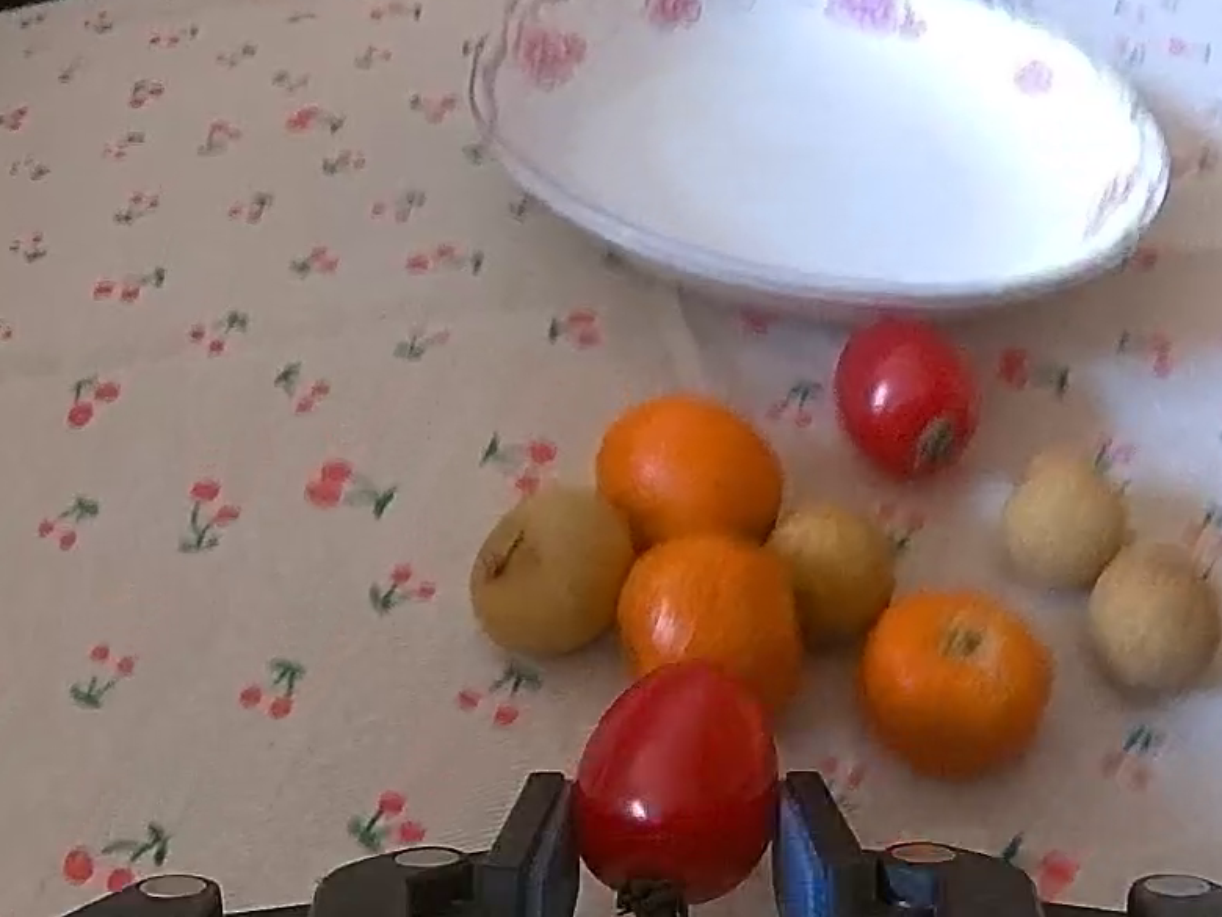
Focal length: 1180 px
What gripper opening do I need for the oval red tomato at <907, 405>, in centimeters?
2.9
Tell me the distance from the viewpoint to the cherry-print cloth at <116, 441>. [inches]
9.3
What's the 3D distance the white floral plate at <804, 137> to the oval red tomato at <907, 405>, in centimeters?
12.8
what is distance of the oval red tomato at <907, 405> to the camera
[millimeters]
233
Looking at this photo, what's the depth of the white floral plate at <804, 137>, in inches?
12.8
